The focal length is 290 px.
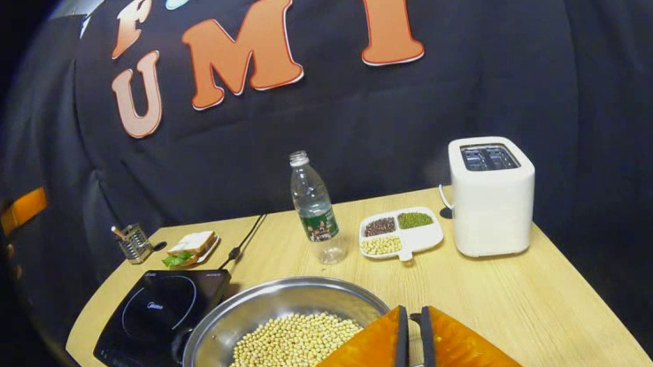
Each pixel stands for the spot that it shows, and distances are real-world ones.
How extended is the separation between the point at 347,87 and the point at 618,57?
71.7 centimetres

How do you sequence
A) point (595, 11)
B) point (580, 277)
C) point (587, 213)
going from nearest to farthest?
1. point (580, 277)
2. point (595, 11)
3. point (587, 213)

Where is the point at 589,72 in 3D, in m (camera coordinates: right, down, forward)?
(0.646, -0.350, 0.437)

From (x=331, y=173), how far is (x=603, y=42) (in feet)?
2.809

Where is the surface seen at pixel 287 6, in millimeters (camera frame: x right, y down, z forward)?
(-143, -507, 596)

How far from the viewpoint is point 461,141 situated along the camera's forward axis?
1.628 ft

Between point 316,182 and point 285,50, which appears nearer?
point 316,182

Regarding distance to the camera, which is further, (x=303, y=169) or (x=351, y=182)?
(x=351, y=182)

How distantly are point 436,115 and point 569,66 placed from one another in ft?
1.409

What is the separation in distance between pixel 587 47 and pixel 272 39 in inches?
32.83

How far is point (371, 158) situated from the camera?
0.738 meters

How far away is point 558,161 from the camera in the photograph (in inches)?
23.63

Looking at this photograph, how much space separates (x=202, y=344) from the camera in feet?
0.904

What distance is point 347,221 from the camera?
621mm

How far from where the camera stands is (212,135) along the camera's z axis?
76.8cm

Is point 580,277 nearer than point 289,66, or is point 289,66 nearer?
point 580,277

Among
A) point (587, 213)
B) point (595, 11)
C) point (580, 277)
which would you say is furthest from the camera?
point (587, 213)

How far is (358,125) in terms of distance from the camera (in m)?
0.708

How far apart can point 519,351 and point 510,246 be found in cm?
19.0

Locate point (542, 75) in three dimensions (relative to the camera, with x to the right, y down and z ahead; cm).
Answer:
(54.0, -33.7, 53.1)

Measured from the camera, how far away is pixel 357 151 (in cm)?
73.7

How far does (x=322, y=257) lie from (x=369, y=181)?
0.341 m

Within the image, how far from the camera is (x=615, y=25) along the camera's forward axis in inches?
11.71
